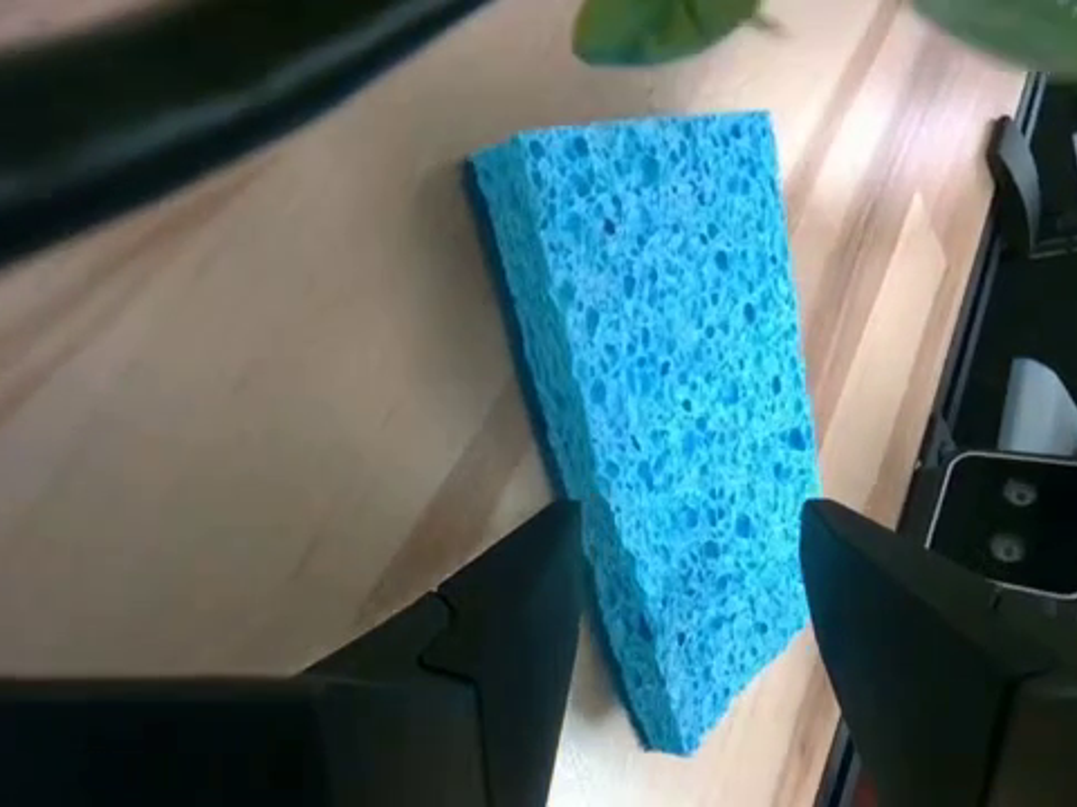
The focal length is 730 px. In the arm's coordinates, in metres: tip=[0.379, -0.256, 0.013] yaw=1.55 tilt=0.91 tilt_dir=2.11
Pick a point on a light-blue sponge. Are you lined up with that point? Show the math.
Light-blue sponge: at (660, 382)
Going straight down, the gripper lands at: (646, 533)
Error right in the image ≈ 0.000 m
Error up in the image ≈ 0.025 m
Image right, in the arm's axes = (cos(yaw), sin(yaw)) = (cos(1.55), sin(1.55)) = (0.021, 1.000)
Image up, in the arm's axes = (-sin(yaw), cos(yaw)) = (-1.000, 0.021)
Move = error right × image right + error up × image up = 0.000 × (0.021, 1.000) + 0.025 × (-1.000, 0.021) = (-0.025, 0.001) m
New position = tip + move = (0.379, -0.256) + (-0.025, 0.001) = (0.354, -0.255) m
Distance to move = √((-0.025)² + 0.001²) = 0.025 m
Lined up (within 0.02 m)? 0.025 ≥ 0.02, so no
